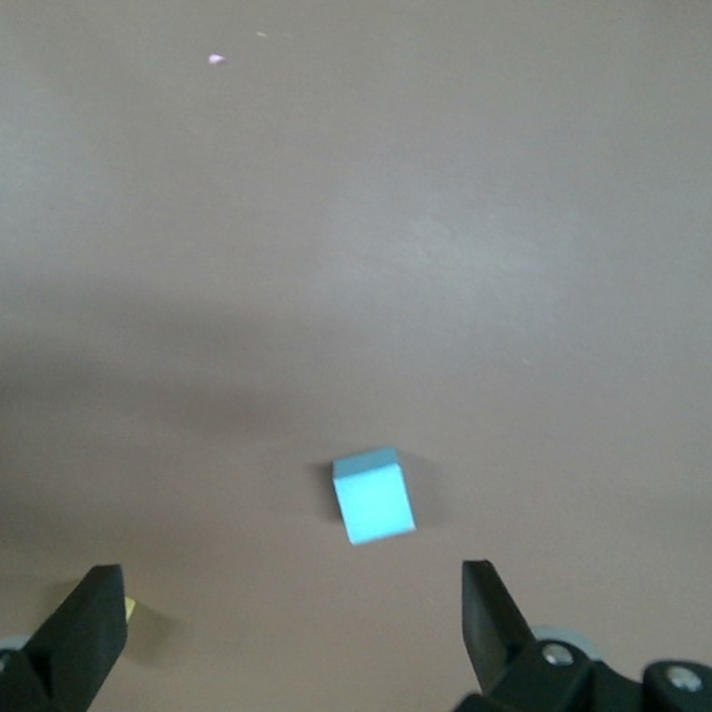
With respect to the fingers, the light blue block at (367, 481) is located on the right.
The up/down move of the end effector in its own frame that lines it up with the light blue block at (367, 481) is 8.7 cm down.
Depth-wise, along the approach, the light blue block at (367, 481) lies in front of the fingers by 33.0 cm.
